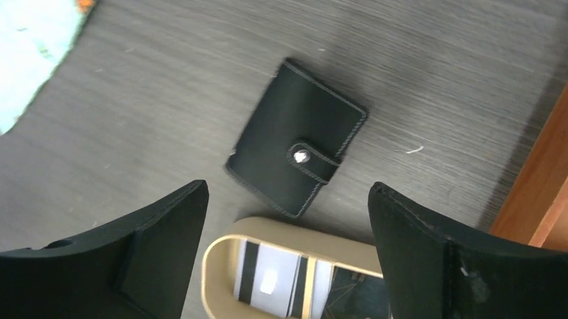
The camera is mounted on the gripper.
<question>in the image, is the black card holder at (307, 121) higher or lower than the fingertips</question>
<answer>Higher.</answer>
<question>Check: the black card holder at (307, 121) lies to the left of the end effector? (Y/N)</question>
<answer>N.</answer>
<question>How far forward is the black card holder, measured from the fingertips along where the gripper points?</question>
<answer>Approximately 81 mm.</answer>
